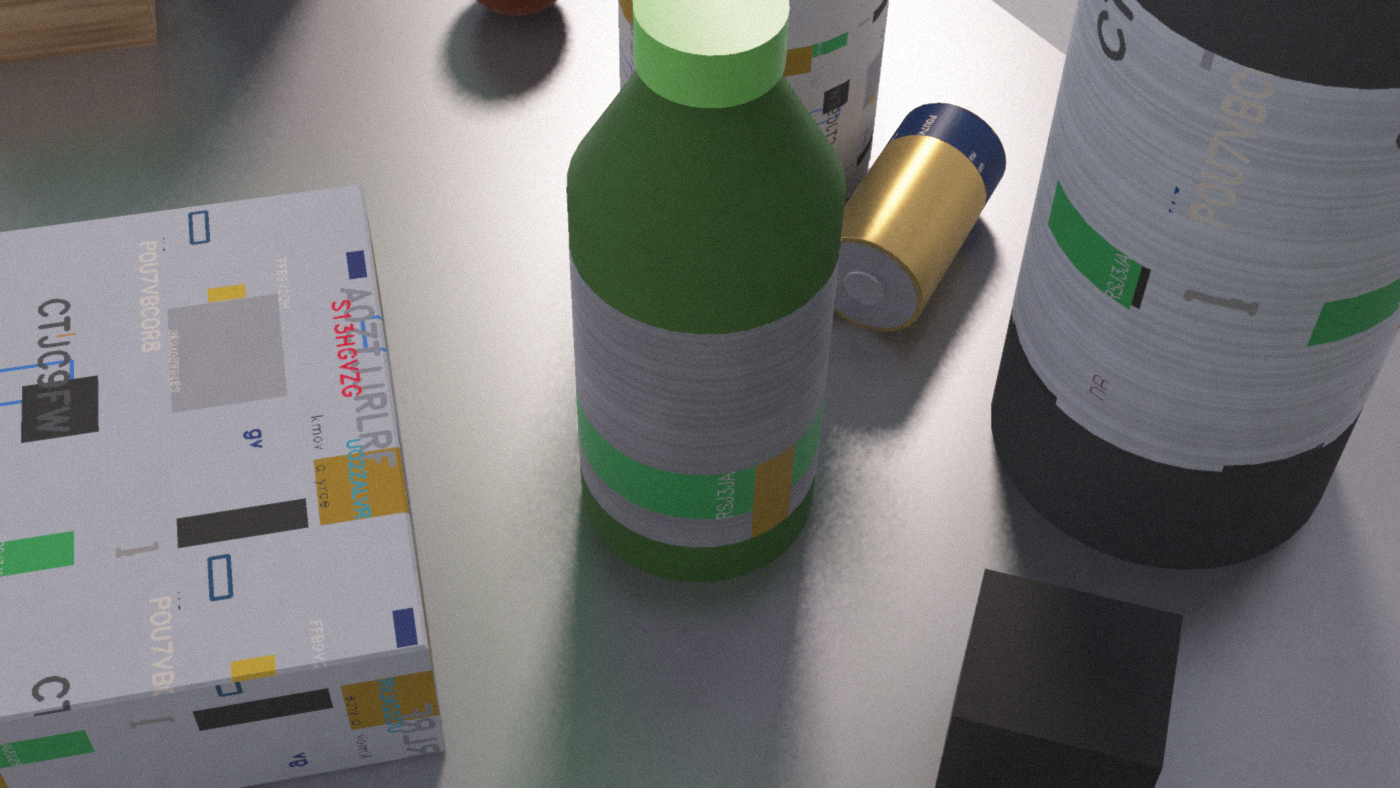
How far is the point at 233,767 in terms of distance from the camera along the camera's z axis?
0.409 m

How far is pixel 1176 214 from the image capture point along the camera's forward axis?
0.377 m

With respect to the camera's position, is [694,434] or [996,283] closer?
[694,434]

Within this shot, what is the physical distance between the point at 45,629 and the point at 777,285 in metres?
0.170

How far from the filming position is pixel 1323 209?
36.4 centimetres

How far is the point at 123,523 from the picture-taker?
1.339 feet

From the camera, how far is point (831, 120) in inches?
19.80

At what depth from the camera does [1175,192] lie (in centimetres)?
37.3

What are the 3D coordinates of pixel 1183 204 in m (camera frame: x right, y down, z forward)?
(0.097, -0.038, 0.374)

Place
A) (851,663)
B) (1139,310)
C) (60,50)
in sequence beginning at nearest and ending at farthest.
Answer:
1. (1139,310)
2. (851,663)
3. (60,50)

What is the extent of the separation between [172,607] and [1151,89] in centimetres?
22.8

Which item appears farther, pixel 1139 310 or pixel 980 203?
pixel 980 203

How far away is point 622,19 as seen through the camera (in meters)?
0.502

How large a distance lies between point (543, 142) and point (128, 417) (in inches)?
6.80

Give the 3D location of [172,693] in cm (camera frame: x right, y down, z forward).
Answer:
(-10.8, 6.2, 38.2)

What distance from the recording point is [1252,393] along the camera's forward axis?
1.336 ft

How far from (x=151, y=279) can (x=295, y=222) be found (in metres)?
0.038
